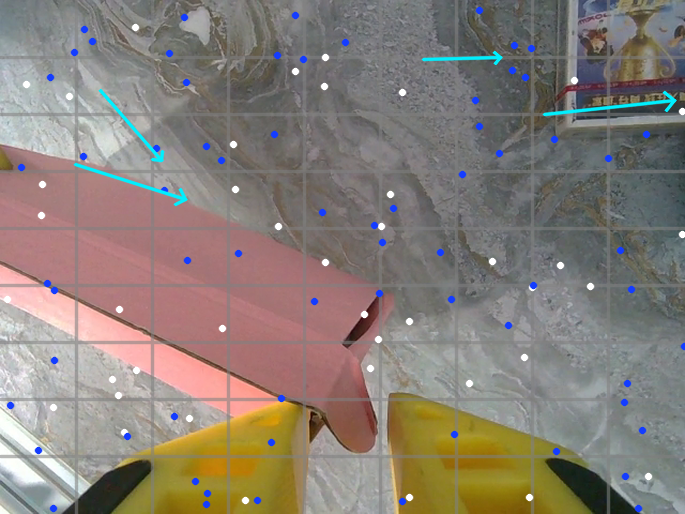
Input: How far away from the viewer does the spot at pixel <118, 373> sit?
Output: About 271mm.
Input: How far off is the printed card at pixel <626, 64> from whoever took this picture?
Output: About 189mm.
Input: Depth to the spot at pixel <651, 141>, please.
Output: About 206mm.
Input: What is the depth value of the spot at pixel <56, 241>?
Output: About 122mm.
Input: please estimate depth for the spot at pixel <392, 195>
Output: About 231mm.
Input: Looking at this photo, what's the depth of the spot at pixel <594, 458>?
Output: About 221mm.
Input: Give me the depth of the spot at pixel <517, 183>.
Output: About 219mm.
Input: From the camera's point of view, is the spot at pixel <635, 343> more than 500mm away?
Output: No.
